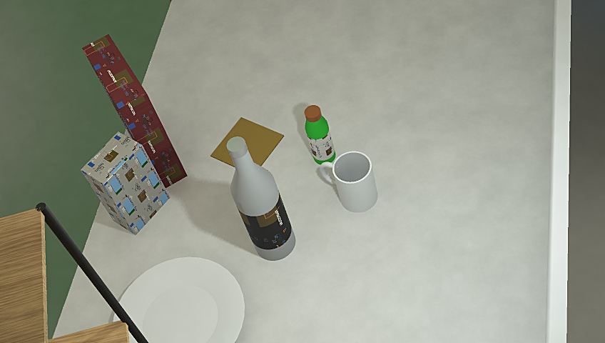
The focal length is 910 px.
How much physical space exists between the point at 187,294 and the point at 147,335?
0.330 ft

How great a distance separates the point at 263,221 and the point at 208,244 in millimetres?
193

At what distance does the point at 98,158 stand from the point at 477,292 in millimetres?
708

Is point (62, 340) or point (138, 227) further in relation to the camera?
point (138, 227)

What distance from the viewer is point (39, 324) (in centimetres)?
79.1

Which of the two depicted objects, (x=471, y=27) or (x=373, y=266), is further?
(x=471, y=27)

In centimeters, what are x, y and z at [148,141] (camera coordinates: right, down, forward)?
(-28.4, -5.6, 166.9)

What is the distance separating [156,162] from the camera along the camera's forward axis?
1.719 m

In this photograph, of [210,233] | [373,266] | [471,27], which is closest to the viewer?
[373,266]

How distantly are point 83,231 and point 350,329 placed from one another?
123.6 cm

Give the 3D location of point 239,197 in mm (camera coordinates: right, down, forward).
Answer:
(-104, 43, 1493)

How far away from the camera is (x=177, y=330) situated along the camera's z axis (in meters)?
1.589

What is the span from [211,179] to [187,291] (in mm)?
250

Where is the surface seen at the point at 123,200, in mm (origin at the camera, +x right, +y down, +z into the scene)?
(-326, 53, 1656)

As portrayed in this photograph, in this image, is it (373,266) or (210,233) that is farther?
(210,233)

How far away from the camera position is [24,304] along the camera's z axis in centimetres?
80.6

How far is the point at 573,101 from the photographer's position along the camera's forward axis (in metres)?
2.500

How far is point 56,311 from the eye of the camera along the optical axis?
94.91 inches

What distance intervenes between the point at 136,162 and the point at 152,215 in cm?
14.6

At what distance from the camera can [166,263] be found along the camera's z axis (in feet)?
5.447

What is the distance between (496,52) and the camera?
1.829 metres

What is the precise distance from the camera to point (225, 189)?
175.5 centimetres

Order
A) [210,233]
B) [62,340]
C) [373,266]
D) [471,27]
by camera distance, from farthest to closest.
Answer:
[471,27], [210,233], [373,266], [62,340]
